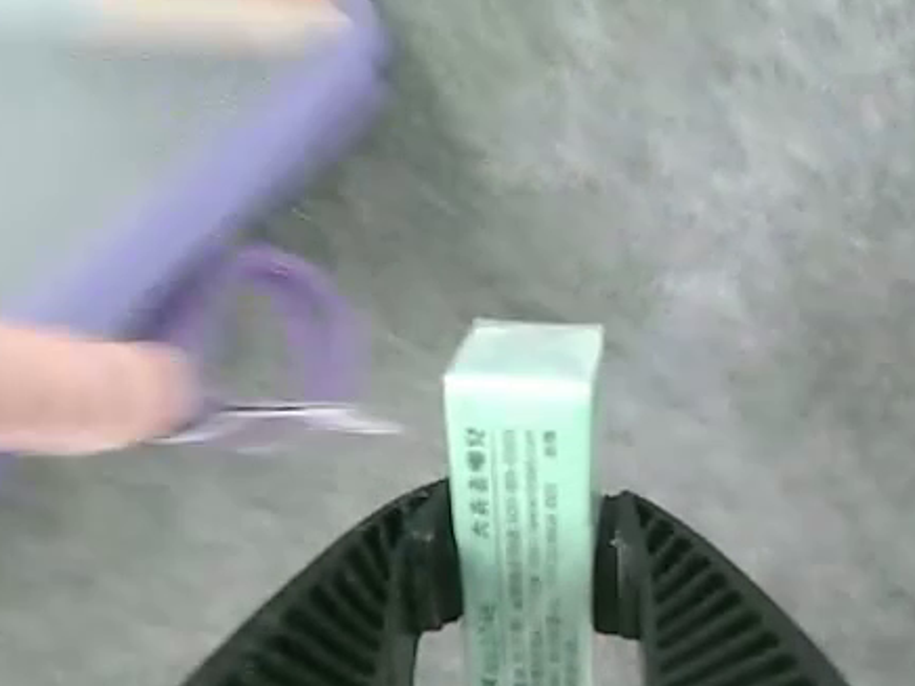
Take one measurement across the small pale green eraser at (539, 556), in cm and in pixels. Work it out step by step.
True size ≈ 1.6 cm
Endpoints: (458, 555), (592, 558)
Apparent size = √((592 − 458)² + (558 − 555)²) = 134 px
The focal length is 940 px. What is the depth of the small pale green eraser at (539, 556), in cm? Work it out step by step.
Distance from the camera = focal length × true size / apparent size = 940 × 1.6 / 134 = 11.2 cm
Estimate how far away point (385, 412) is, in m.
0.274
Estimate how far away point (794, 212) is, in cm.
28.5
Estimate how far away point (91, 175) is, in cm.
25.9
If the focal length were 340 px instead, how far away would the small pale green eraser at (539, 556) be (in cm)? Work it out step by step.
Distance from the camera = focal length × true size / apparent size = 340 × 1.6 / 134 = 4.1 cm
